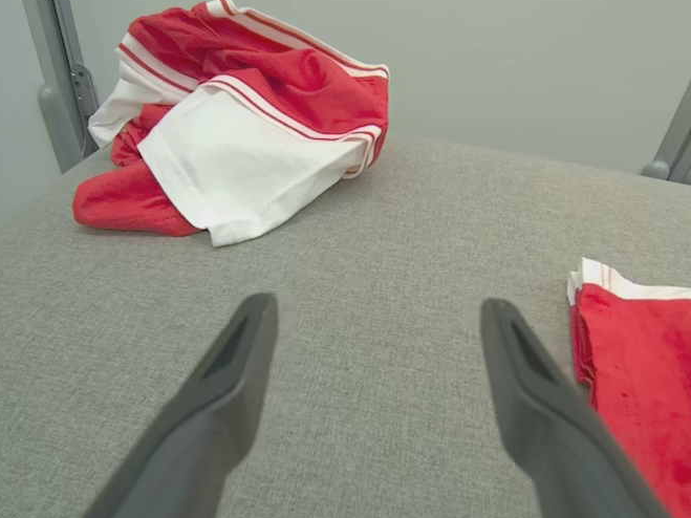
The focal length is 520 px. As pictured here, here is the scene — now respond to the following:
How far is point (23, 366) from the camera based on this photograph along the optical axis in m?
0.246

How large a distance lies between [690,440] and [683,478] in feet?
0.058

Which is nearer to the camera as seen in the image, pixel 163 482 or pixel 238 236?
pixel 163 482

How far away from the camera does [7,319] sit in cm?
26.9

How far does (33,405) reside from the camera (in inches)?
9.03

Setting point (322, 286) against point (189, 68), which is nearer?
point (322, 286)

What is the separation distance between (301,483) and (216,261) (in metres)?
0.148

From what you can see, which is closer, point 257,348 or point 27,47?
point 257,348

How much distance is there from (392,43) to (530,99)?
22.2 centimetres

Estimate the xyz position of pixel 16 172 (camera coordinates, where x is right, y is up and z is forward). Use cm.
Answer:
(-46.1, 12.2, 73.2)

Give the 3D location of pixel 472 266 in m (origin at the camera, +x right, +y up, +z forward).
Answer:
(0.077, -0.005, 0.307)

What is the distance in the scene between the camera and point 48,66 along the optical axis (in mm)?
759

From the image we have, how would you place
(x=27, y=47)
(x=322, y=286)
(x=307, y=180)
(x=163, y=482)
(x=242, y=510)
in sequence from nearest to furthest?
(x=163, y=482) → (x=242, y=510) → (x=322, y=286) → (x=307, y=180) → (x=27, y=47)

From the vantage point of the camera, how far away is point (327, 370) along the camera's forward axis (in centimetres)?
24.5

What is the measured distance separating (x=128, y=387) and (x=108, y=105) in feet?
0.825

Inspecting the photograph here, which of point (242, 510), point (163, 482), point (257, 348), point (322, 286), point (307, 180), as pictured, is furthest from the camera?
point (307, 180)

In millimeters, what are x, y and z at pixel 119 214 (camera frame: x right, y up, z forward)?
(-138, 27, 320)

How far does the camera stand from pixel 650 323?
248 mm

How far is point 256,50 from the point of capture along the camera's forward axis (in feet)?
1.277

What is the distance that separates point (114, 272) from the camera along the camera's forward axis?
29.8 centimetres

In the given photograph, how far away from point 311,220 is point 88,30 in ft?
2.446

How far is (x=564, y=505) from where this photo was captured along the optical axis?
2.65 inches

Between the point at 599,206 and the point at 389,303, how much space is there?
202 mm
